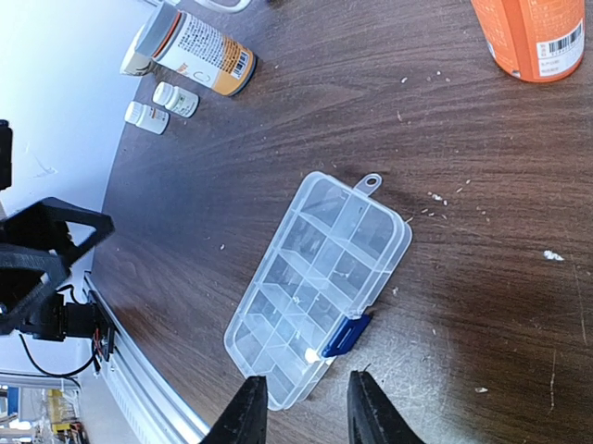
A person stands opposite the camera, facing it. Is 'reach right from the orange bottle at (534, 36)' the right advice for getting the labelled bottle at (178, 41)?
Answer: yes
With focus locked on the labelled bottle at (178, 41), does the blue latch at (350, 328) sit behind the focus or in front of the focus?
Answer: in front of the focus
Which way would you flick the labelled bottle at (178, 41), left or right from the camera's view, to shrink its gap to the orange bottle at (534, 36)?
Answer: right
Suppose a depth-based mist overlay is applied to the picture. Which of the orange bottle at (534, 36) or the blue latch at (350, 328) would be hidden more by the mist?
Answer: the blue latch
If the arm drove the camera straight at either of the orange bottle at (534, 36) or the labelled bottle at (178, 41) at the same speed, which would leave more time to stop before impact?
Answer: the labelled bottle
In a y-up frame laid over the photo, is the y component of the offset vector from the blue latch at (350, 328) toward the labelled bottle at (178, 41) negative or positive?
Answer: positive
